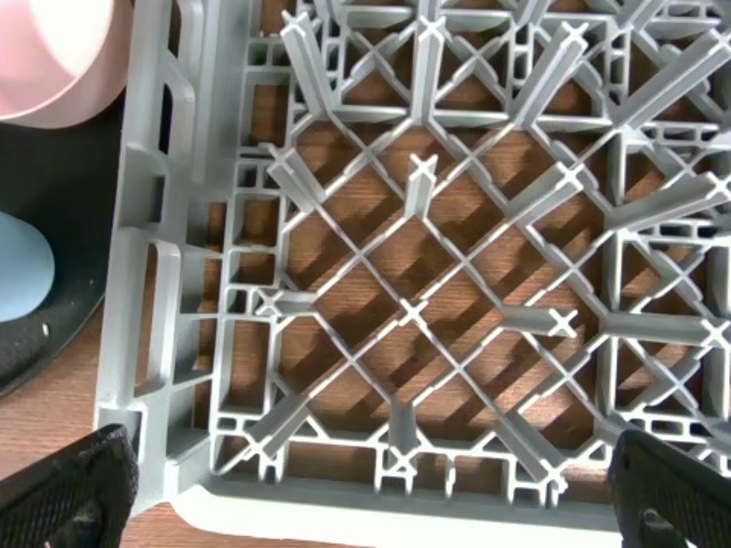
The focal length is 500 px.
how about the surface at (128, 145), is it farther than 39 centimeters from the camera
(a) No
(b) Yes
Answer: (a) No
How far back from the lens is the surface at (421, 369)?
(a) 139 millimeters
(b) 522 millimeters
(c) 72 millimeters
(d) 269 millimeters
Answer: (d) 269 millimeters
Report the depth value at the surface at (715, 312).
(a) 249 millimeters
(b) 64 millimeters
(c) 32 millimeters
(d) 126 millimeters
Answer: (a) 249 millimeters
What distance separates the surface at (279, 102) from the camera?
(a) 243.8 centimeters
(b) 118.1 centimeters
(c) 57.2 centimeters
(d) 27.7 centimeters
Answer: (d) 27.7 centimeters
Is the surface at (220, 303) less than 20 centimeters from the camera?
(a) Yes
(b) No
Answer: (b) No
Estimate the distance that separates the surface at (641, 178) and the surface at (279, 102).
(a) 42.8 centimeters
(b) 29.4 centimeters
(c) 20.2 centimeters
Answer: (c) 20.2 centimeters
